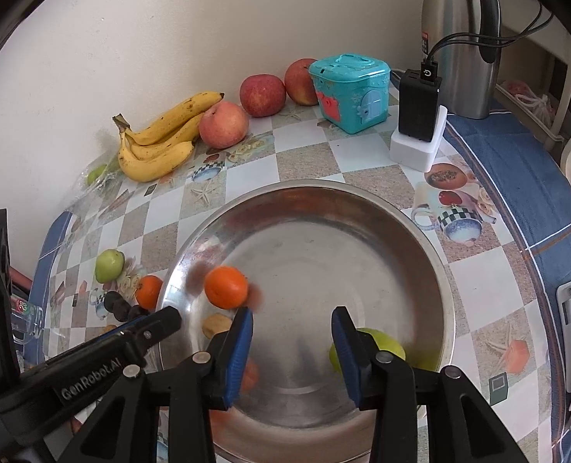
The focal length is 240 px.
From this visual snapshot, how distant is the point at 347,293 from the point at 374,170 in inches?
5.45

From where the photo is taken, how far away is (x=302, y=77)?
11.74 inches

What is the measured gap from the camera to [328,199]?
0.203 meters

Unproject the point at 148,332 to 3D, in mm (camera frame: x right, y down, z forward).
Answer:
(-89, 63, 124)

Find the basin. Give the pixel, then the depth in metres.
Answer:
[394, 302], 0.163 metres

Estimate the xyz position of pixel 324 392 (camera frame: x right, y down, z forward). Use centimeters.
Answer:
(2.9, 11.9, 14.4)

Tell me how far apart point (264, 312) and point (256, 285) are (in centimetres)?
2.6

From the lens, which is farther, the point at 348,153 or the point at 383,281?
the point at 348,153

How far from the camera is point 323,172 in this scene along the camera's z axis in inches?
9.94

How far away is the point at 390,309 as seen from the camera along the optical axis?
16.2cm

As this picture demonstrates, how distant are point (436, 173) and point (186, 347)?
1.006 ft

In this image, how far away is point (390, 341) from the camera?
126mm

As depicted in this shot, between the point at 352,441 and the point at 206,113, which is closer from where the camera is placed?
the point at 352,441

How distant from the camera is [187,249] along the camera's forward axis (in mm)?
209

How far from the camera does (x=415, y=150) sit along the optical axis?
20.7 centimetres

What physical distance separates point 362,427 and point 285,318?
0.108m

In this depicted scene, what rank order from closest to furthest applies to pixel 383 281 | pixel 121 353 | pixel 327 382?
pixel 121 353
pixel 327 382
pixel 383 281

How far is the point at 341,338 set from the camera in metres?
0.090
